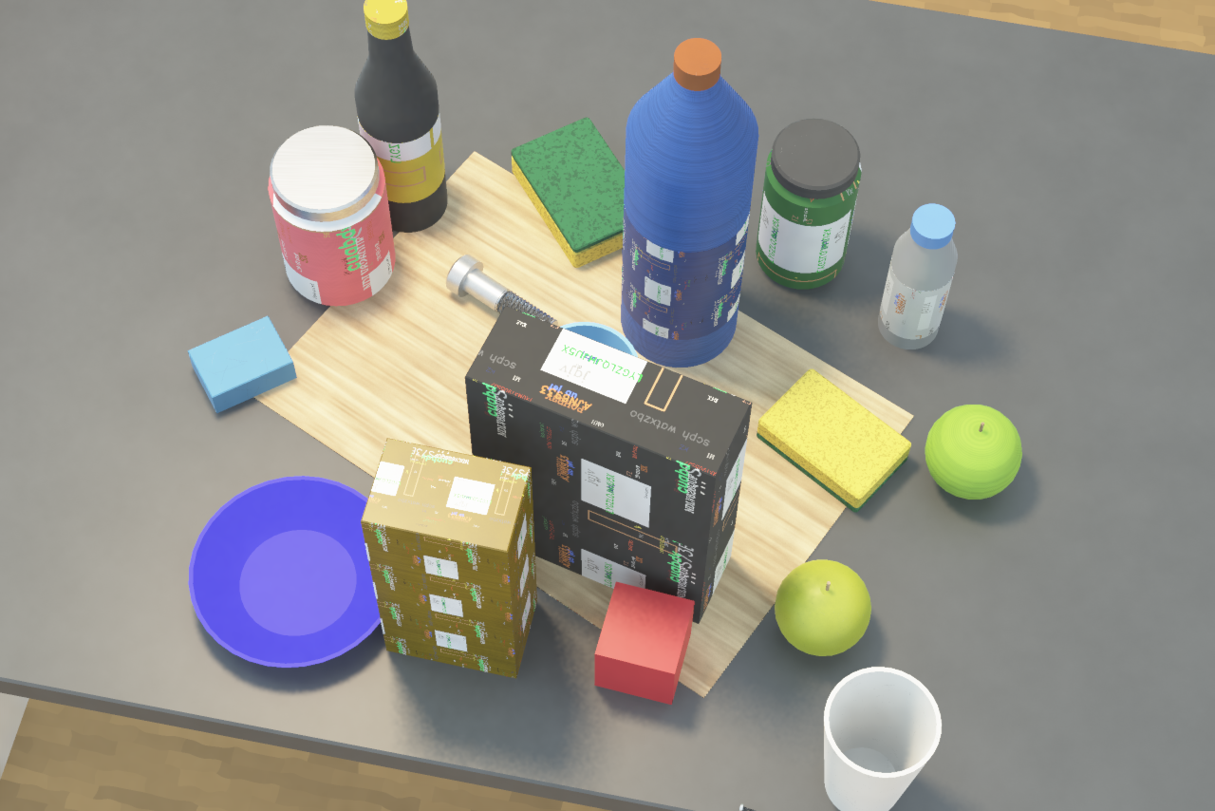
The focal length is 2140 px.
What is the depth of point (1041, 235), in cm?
166.2
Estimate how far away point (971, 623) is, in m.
1.499
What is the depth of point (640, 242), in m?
1.479
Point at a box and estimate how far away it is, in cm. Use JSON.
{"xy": [612, 456], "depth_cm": 133.9}
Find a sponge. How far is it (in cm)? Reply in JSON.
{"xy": [833, 440], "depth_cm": 154.1}
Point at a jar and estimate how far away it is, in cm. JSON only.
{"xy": [331, 215], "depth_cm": 151.7}
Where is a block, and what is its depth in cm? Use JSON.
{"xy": [644, 643], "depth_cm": 142.8}
